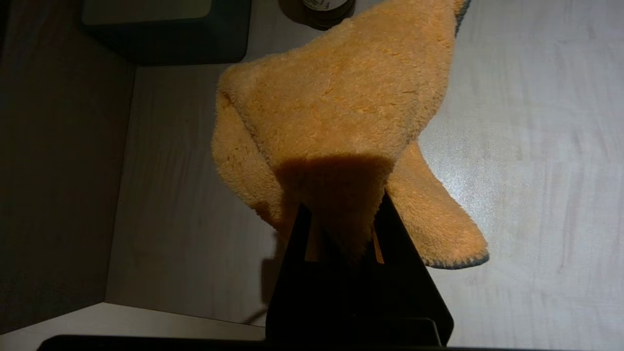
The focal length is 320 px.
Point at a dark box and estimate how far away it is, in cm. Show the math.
Location: (165, 29)
Endpoints: (86, 33), (248, 33)
Apparent span = 248 - 86 = 162 px
Physical span ≈ 18.1 cm
Depth = focal length · physical span / apparent span = 320 · 18.1 / 162 = 35.8 cm
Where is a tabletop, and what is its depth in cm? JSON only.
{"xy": [536, 146], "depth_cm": 33.2}
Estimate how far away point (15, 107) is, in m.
0.287
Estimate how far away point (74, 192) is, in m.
0.350
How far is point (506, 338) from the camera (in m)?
0.317
